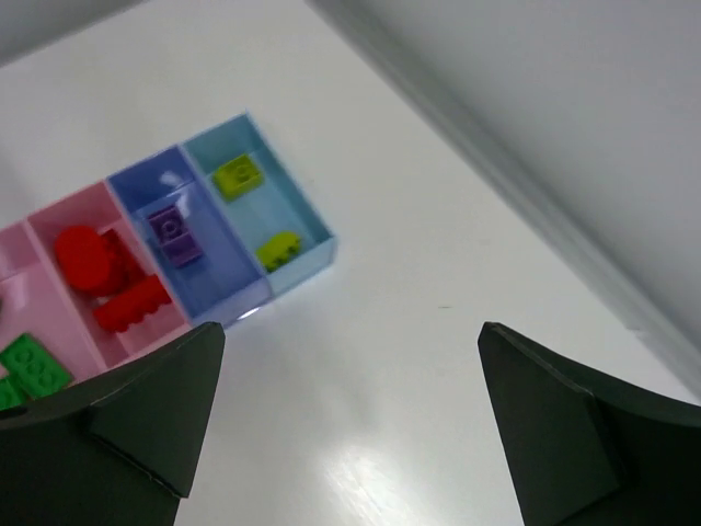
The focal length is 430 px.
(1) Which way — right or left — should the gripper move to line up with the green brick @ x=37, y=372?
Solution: Left.
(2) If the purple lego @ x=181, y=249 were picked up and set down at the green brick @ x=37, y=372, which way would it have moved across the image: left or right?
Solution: Left.
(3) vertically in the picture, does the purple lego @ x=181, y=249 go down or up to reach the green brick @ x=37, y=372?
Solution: Down.
